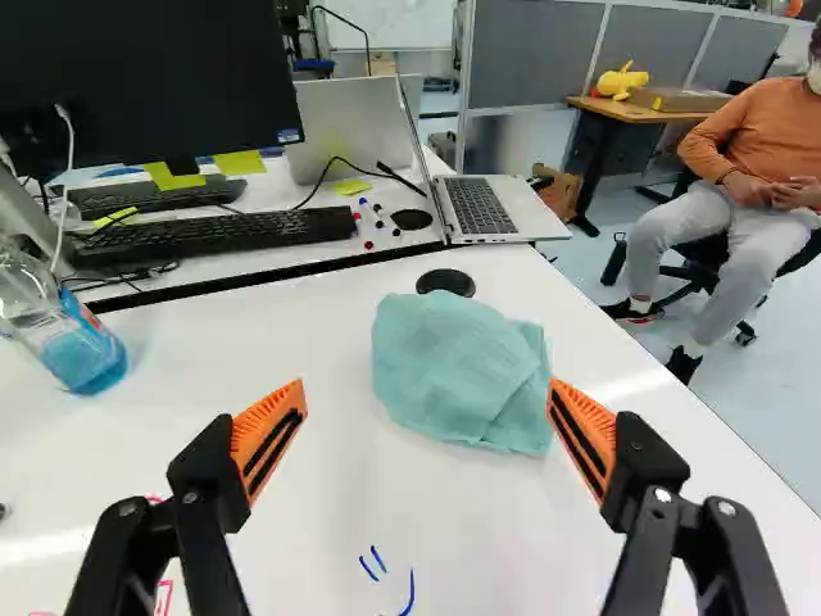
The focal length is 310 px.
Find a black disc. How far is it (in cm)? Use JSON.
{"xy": [445, 281], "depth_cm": 47.3}
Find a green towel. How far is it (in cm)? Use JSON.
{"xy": [456, 366], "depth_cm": 31.2}
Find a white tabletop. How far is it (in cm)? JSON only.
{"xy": [309, 476], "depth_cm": 27.1}
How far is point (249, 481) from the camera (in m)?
0.13
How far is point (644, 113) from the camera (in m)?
1.67
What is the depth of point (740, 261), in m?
0.99
